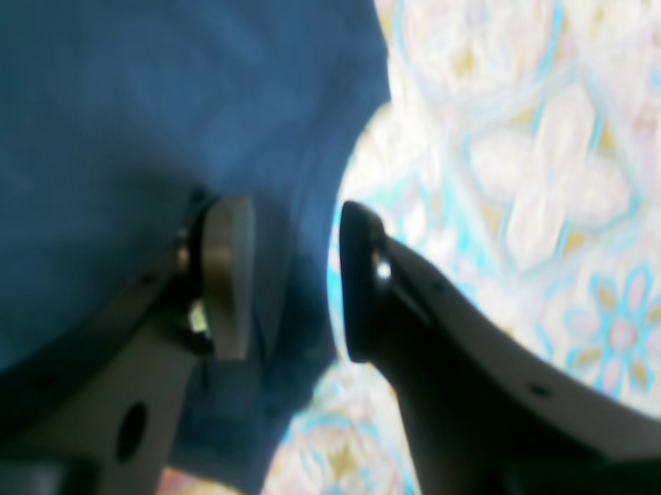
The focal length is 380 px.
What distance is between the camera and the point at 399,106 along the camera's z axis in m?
0.203

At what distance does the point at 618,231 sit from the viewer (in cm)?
21.6

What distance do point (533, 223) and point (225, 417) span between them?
0.186 m

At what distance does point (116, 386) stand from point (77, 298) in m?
0.133

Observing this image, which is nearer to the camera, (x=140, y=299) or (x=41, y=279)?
(x=140, y=299)

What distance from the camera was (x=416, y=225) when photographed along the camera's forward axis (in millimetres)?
206

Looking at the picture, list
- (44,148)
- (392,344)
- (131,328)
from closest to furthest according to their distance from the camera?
(131,328)
(392,344)
(44,148)

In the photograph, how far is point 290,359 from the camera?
0.182 meters

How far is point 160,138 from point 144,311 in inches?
4.85

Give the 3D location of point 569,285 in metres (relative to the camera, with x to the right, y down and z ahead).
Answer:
(0.125, 0.020, 0.214)

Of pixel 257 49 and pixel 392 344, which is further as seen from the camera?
pixel 257 49

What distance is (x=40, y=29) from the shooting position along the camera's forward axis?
170 millimetres

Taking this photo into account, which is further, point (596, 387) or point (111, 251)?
point (596, 387)

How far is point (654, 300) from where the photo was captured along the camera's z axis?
21.9 centimetres

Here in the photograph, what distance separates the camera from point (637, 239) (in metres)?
0.217

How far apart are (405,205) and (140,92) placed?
142 millimetres

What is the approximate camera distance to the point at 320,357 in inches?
7.55

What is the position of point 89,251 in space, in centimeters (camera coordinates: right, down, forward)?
(-11.4, 0.2, 16.6)

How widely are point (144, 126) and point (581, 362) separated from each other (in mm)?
253

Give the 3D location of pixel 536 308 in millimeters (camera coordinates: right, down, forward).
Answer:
(108, 32, 213)

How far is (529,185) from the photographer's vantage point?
21.1 centimetres

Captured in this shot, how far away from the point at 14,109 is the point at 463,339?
0.687 feet

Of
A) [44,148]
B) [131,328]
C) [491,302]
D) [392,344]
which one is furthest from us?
[491,302]
